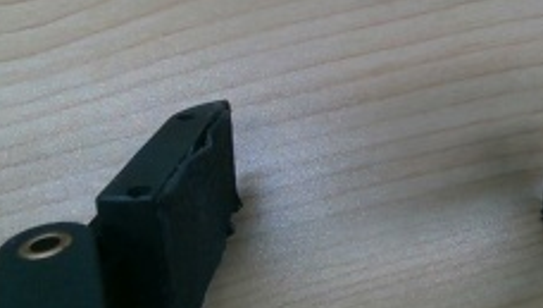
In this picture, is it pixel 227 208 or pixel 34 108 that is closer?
pixel 227 208

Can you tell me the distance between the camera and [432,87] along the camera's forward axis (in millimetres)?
116

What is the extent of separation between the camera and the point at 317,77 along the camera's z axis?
121mm

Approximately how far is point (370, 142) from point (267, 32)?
0.128ft

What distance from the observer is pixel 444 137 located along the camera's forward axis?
0.111 m

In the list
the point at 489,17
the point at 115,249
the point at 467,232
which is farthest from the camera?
the point at 489,17

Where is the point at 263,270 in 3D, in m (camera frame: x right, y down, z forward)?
(-0.001, 0.023, 0.105)

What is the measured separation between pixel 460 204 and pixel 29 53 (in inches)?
4.26

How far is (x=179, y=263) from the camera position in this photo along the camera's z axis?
7.3cm

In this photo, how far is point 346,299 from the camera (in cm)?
10.0

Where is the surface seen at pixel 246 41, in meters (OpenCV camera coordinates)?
(-0.006, -0.028, 0.128)

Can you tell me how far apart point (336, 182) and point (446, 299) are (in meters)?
0.032

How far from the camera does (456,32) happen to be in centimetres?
12.2

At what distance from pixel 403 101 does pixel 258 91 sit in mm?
34

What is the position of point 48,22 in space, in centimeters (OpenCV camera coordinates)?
(-5.6, -3.4, 13.7)

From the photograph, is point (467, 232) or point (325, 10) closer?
point (467, 232)

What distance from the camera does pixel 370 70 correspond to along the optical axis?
120 millimetres

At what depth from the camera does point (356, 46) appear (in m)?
0.123

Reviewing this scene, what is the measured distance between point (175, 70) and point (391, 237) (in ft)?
0.210

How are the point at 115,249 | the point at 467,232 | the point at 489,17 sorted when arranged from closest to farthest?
the point at 115,249 → the point at 467,232 → the point at 489,17

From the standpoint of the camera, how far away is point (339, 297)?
0.100 m

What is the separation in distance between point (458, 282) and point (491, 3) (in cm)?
7.1
